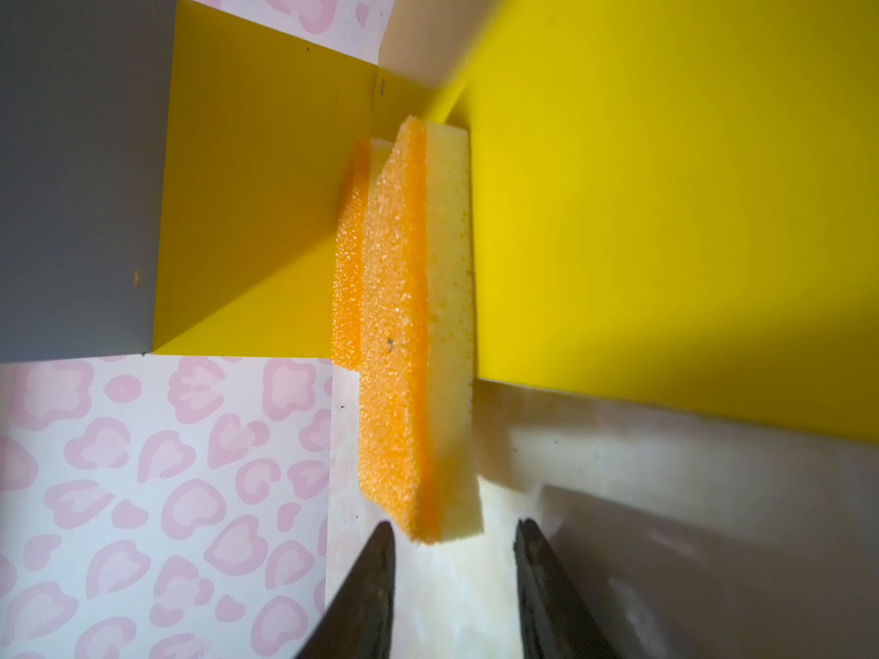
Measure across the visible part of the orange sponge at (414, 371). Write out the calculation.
Physical span ≈ 11.3 cm
Edges: (406, 120), (421, 541)
Span in pixels = √((421 − 406)² + (541 − 120)²) = 421 px
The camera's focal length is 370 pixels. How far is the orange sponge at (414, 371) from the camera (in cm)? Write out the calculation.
Distance from the camera = focal length × physical span ÷ span in pixels = 370 × 11.3 ÷ 421 = 9.9 cm
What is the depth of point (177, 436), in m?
0.494
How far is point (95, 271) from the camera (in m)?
0.144
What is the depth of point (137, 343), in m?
0.188
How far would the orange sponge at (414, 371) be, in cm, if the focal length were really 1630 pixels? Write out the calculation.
Distance from the camera = focal length × physical span ÷ span in pixels = 1630 × 11.3 ÷ 421 = 43.8 cm
